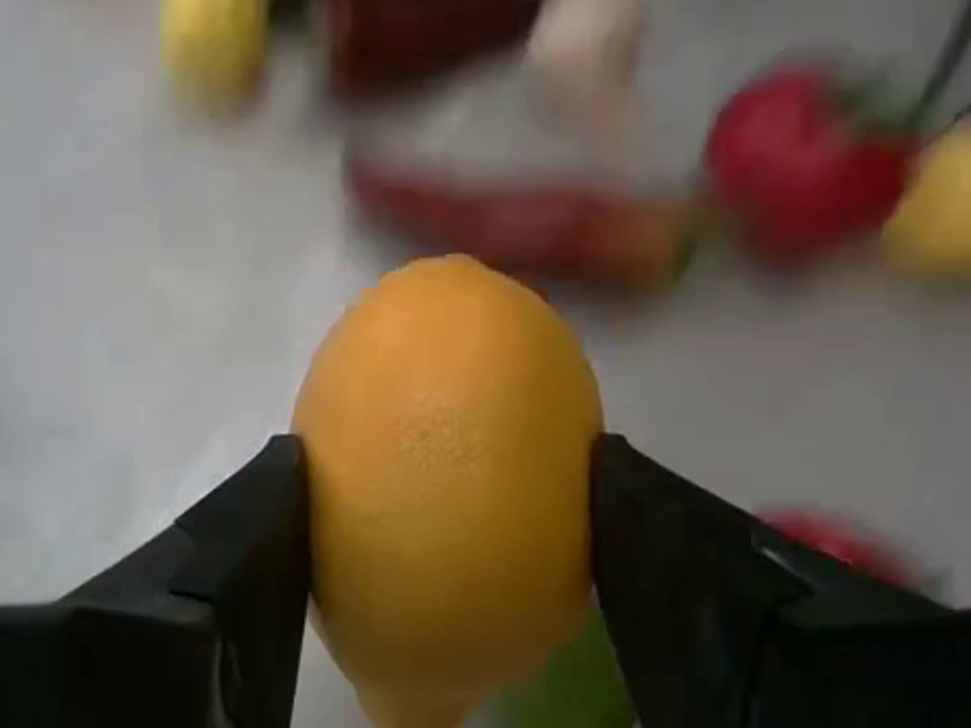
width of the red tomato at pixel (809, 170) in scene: 7 cm.
